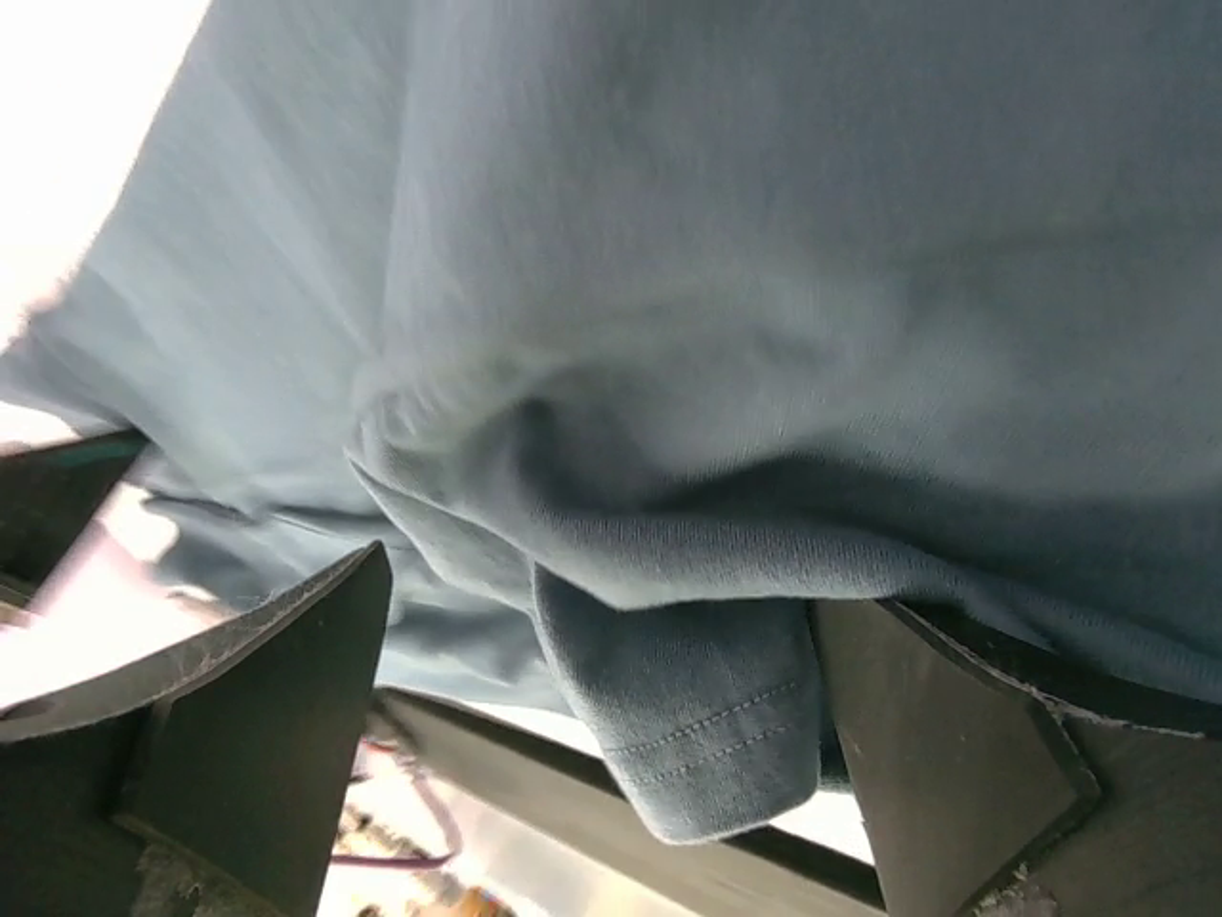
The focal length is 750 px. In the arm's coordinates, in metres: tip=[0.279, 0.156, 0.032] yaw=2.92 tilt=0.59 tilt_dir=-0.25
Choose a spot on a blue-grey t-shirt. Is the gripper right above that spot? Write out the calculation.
Blue-grey t-shirt: at (684, 319)
Going straight down, the gripper lands at: (597, 564)
Error right in the image ≈ 0.006 m
Error up in the image ≈ 0.053 m
Image right, in the arm's axes = (cos(yaw), sin(yaw)) = (cos(2.92), sin(2.92)) = (-0.976, 0.220)
Image up, in the arm's axes = (-sin(yaw), cos(yaw)) = (-0.220, -0.976)
Move = error right × image right + error up × image up = 0.006 × (-0.976, 0.220) + 0.053 × (-0.220, -0.976) = (-0.018, -0.050) m
Target = tip + move = (0.279, 0.156) + (-0.018, -0.050) = (0.261, 0.106) m
Distance to move = √((-0.018)² + (-0.050)²) = 0.053 m
Lined up (within 0.02 m)? 0.053 ≥ 0.02, so no
